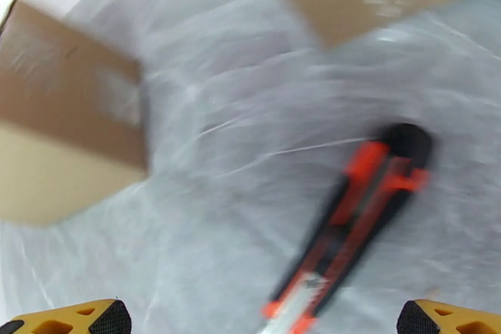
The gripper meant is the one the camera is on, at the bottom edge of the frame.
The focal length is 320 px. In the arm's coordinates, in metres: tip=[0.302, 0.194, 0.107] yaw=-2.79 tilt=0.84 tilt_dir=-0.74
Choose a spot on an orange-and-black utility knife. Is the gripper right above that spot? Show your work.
Orange-and-black utility knife: pixel (360, 213)
Spot straight below the gripper: (339, 284)
Error right in the picture ≈ 0.013 m
Error up in the picture ≈ 0.039 m
Picture right, in the arm's axes = (cos(yaw), sin(yaw)) = (cos(-2.79), sin(-2.79)) = (-0.939, -0.344)
Picture up, in the arm's axes = (-sin(yaw), cos(yaw)) = (0.344, -0.939)
Move = error right × picture right + error up × picture up = 0.013 × (-0.939, -0.344) + 0.039 × (0.344, -0.939) = (0.001, -0.041) m
New position = tip + move = (0.302, 0.194) + (0.001, -0.041) = (0.303, 0.153) m
Distance to move = √(0.001² + (-0.041)²) = 0.041 m
Lined up (within 0.02 m)? 0.041 ≥ 0.02, so no
